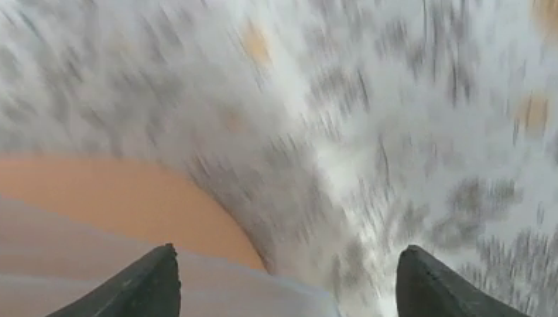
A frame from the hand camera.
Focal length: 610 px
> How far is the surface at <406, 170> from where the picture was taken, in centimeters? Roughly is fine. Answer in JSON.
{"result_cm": 29}
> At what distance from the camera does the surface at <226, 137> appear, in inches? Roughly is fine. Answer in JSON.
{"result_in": 13}
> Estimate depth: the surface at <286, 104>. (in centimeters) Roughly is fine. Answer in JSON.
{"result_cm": 32}
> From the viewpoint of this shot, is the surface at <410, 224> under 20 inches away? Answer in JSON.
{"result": true}
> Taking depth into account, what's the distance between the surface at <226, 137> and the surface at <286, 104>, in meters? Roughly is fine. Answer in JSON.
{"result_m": 0.04}
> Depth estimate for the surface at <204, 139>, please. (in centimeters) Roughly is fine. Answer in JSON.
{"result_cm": 34}
